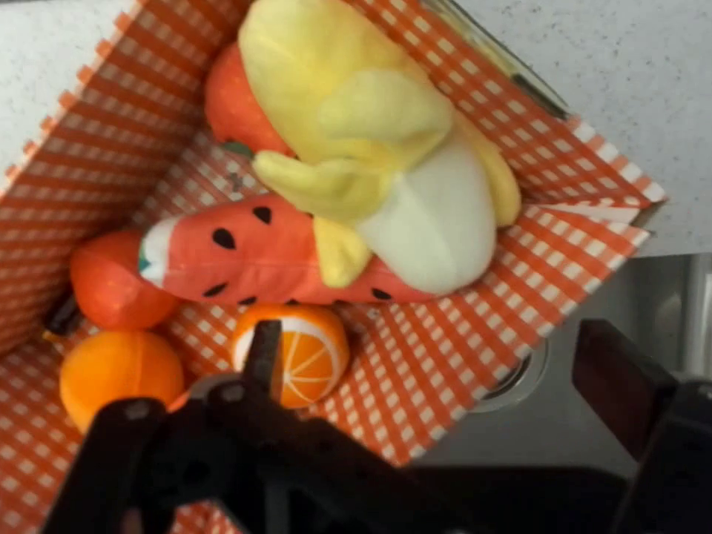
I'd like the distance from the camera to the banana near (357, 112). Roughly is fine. 17 cm.
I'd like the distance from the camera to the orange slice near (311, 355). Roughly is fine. 25 cm.
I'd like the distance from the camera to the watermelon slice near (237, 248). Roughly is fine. 22 cm.
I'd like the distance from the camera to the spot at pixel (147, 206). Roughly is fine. 28 cm.
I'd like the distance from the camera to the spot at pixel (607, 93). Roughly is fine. 28 cm.
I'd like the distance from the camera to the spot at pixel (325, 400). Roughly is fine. 27 cm.
